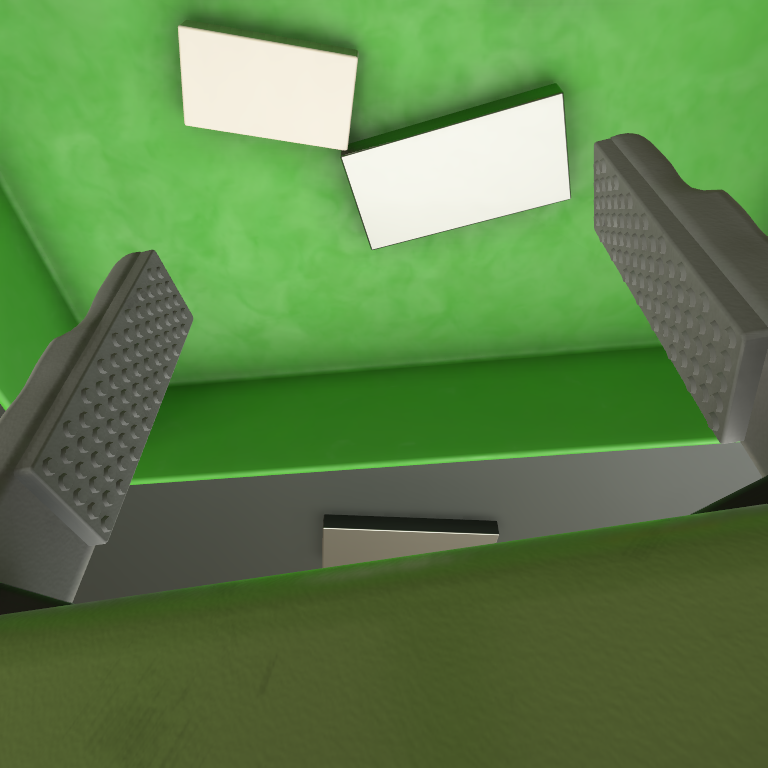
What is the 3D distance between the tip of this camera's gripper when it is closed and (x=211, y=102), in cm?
38.0

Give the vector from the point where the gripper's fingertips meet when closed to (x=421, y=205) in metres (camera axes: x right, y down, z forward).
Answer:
(0.035, -0.119, 0.361)

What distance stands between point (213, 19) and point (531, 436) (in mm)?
437

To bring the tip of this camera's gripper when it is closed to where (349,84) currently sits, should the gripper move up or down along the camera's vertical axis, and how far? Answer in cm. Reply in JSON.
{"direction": "up", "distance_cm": 19.2}

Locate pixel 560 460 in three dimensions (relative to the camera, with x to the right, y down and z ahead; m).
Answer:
(0.237, 0.103, 0.784)

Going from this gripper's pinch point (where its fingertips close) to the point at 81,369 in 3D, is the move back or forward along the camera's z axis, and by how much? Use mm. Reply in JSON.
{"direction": "back", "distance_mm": 32}

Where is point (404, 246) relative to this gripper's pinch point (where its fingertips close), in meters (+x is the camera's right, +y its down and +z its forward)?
(0.022, -0.096, 0.415)

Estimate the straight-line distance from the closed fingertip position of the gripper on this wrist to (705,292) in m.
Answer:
0.079

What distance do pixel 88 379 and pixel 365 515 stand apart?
2.566ft

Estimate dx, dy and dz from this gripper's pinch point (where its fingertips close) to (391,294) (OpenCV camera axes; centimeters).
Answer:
(1.0, -5.6, 45.2)

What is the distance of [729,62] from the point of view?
0.452 metres

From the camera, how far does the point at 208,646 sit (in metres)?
0.048

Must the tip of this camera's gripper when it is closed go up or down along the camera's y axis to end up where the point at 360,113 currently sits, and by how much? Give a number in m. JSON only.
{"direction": "up", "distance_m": 0.186}

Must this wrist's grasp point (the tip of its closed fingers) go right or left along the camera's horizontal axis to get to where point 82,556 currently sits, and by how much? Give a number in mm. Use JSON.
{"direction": "left", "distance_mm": 51}

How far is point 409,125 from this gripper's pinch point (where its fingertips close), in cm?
38.6

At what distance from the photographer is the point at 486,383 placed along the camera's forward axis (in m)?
0.621

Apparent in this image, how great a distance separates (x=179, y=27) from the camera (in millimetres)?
416

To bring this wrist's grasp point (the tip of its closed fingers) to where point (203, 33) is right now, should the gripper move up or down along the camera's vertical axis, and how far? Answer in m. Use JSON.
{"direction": "up", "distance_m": 0.216}

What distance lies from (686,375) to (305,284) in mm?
514

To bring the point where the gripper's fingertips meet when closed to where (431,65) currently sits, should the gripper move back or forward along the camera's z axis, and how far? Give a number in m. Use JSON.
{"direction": "forward", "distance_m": 0.311}
